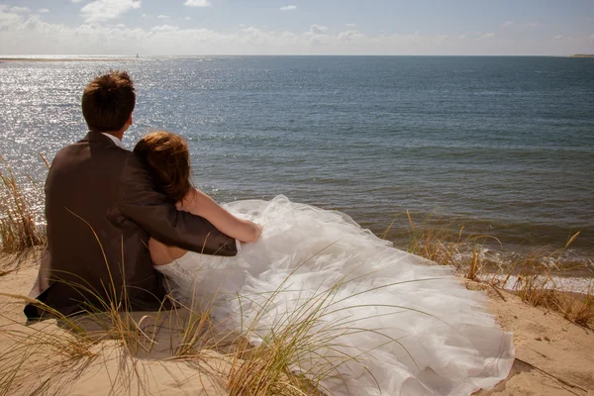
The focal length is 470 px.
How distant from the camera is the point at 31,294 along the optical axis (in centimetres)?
346

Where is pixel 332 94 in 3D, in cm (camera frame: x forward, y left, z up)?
(4794, -362, 1066)

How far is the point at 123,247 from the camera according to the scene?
332 centimetres

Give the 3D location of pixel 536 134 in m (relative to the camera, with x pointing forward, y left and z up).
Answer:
(21.89, -11.25, 3.00)

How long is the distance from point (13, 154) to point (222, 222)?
16673mm

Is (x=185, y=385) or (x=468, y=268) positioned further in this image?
(x=468, y=268)

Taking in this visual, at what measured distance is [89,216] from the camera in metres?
3.21

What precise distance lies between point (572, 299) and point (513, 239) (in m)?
4.09

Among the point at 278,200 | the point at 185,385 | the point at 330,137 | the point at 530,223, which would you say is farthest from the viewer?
the point at 330,137

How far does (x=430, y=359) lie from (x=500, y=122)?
26.5m

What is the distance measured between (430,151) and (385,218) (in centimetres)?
867

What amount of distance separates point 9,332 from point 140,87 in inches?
2660

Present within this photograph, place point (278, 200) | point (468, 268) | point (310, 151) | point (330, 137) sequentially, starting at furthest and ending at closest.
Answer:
point (330, 137) > point (310, 151) > point (468, 268) > point (278, 200)

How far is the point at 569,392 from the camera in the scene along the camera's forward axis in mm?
3201

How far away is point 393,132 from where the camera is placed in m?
22.9

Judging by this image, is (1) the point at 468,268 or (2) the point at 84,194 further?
(1) the point at 468,268

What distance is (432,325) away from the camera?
10.5 ft

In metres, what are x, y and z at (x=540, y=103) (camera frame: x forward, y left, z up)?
(37.50, -19.59, 7.62)

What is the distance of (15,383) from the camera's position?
2512mm

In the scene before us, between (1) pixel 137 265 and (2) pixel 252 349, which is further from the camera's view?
(1) pixel 137 265

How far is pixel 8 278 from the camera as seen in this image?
4602 mm

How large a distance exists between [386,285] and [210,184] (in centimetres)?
999

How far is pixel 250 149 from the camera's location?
17.9 meters
